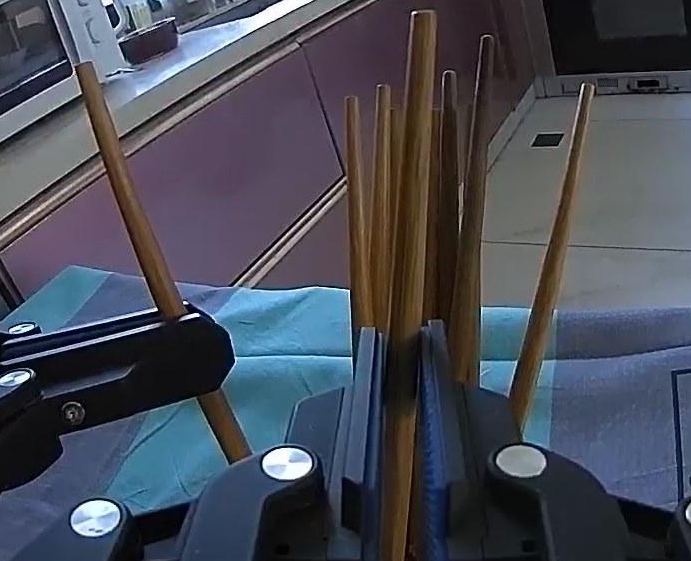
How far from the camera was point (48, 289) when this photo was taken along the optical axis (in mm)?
574

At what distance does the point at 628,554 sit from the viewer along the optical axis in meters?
0.065

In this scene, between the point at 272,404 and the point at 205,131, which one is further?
the point at 205,131

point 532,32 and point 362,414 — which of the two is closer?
point 362,414

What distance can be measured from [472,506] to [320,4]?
123.5cm

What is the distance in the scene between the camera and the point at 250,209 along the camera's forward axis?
104.9 centimetres

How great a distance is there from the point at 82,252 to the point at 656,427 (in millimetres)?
720

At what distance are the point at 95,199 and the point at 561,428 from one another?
69.1 centimetres

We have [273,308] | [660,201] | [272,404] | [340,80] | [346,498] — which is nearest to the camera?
[346,498]

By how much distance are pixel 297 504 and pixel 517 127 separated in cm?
232.5

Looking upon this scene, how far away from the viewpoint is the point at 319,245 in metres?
1.206

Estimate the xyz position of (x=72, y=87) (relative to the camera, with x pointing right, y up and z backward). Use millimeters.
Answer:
(-461, 304, -910)

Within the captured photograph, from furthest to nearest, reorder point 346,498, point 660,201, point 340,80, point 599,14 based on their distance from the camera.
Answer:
point 599,14
point 660,201
point 340,80
point 346,498

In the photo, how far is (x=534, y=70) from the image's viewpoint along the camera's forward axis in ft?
7.541

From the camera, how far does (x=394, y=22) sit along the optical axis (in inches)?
55.10

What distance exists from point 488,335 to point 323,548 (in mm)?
282

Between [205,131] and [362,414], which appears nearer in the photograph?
[362,414]

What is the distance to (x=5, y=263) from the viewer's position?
0.671 meters

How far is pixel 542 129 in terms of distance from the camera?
84.28 inches

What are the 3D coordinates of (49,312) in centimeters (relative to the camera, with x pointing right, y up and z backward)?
(-28.0, -3.8, -53.4)

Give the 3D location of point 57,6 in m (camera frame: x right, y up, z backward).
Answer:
(-0.485, 0.429, -0.854)

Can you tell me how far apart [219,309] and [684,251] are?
1329 millimetres

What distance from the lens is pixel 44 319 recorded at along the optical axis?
522 mm
